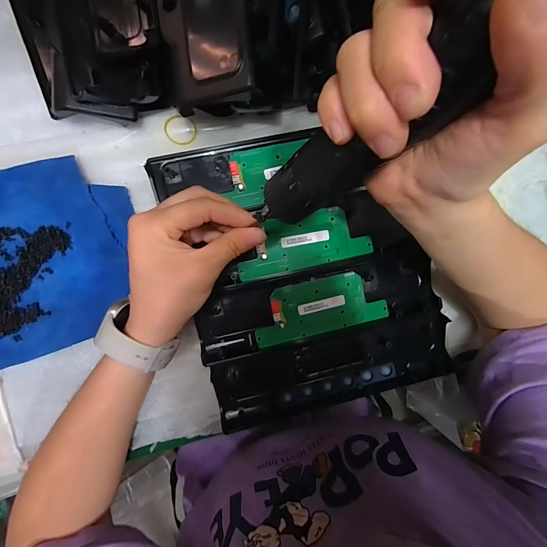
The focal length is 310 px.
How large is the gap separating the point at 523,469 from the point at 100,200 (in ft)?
1.306

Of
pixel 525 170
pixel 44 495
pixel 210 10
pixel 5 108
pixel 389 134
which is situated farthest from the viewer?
pixel 525 170

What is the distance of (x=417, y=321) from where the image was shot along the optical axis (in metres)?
0.331

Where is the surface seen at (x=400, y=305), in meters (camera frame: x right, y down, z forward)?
(0.135, 0.034, 0.329)

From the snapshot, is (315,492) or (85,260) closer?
(315,492)

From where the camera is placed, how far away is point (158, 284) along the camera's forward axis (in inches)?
8.02

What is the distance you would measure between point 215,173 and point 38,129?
0.548 feet

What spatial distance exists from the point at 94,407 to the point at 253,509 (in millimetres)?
148

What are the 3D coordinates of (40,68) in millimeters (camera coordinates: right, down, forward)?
(-213, -187, 282)

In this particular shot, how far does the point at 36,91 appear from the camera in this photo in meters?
0.280

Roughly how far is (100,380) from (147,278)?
0.310 feet

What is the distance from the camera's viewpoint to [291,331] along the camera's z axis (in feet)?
1.015

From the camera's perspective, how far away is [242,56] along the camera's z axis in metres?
0.204

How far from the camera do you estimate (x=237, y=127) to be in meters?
0.308

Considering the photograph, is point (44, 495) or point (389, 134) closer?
point (389, 134)

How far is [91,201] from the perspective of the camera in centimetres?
28.4

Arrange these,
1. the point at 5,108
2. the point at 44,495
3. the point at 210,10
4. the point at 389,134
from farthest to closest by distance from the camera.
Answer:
the point at 5,108, the point at 44,495, the point at 210,10, the point at 389,134

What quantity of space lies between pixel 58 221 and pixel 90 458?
8.06 inches

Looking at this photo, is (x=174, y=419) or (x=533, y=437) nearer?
(x=533, y=437)

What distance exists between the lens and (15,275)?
28.4cm

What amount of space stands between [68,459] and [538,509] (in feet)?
1.055

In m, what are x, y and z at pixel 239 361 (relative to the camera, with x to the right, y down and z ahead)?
(-0.035, 0.090, 0.316)

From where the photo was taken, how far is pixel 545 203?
35.0 cm
